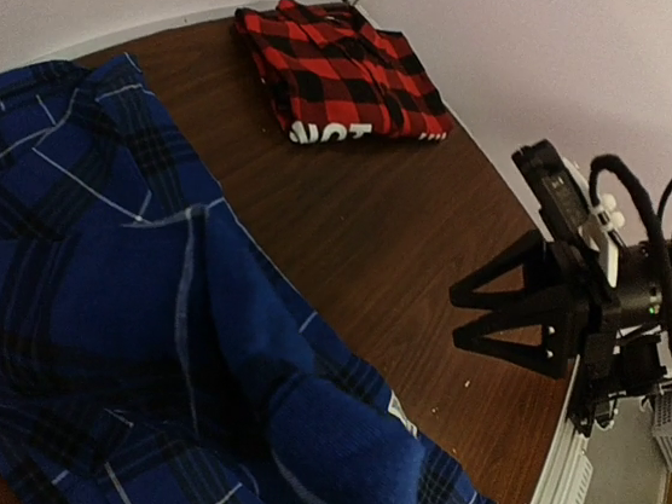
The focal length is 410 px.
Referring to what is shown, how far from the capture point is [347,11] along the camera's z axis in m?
0.55

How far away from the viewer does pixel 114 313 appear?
23.6cm

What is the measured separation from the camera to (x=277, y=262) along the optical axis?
348 mm

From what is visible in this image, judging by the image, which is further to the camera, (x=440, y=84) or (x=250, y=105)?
(x=440, y=84)

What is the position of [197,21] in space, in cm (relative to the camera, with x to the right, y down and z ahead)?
(-16.8, -28.3, 42.5)

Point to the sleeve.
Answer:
(348,462)

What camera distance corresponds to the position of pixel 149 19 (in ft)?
1.29

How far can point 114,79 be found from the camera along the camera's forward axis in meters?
0.28

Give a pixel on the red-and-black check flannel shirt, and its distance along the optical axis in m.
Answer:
(336,62), 0.452 m

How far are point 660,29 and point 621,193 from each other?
0.29 metres

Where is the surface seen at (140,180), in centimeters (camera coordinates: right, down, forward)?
(-14.3, -5.4, 27.4)

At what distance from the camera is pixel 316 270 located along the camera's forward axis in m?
0.37

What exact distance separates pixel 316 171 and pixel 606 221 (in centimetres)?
29.1

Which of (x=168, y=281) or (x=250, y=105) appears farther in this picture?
(x=250, y=105)

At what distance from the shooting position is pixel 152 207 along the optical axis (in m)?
0.28

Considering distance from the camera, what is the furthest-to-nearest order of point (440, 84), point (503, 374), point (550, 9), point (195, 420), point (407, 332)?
point (440, 84)
point (550, 9)
point (503, 374)
point (407, 332)
point (195, 420)

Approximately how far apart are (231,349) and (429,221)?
1.063 feet

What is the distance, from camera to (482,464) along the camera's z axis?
1.238 feet

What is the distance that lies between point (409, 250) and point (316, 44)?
0.27 metres
